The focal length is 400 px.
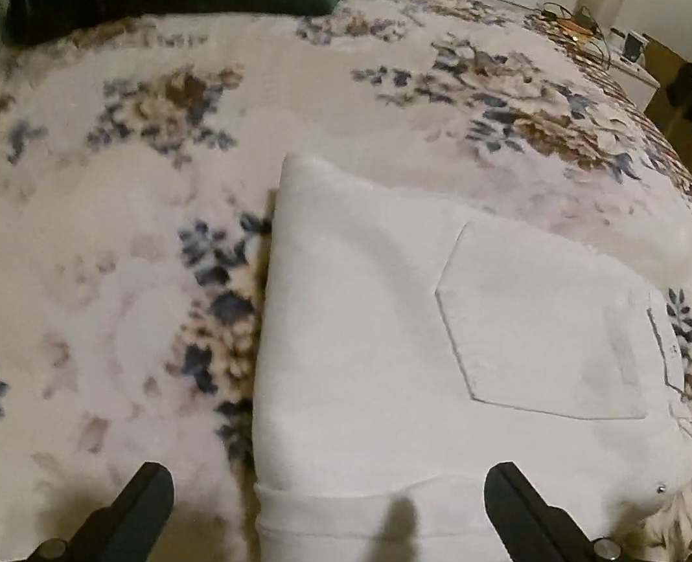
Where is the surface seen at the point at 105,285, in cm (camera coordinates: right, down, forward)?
(-16.5, -0.3, 24.2)

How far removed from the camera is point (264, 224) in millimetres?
282

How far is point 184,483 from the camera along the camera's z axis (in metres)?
0.173

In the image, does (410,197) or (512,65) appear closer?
(410,197)

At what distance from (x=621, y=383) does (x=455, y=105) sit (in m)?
0.360

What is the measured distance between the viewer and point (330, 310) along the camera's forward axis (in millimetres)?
187

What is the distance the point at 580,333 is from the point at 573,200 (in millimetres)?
194

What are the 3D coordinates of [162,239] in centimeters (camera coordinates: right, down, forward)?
(-13.1, -3.4, 26.8)

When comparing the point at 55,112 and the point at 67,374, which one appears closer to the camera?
the point at 67,374

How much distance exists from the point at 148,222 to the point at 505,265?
0.833ft

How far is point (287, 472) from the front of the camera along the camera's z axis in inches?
5.46

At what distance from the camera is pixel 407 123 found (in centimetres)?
38.7

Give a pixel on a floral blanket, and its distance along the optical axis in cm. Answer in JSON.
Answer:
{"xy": [32, 299], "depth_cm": 23.1}

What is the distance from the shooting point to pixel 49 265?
0.818ft

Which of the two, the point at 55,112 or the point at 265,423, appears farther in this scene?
the point at 55,112

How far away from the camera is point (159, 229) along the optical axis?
0.899 ft

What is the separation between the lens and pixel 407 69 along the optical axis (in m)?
0.485

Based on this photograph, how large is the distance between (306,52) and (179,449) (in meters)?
0.516
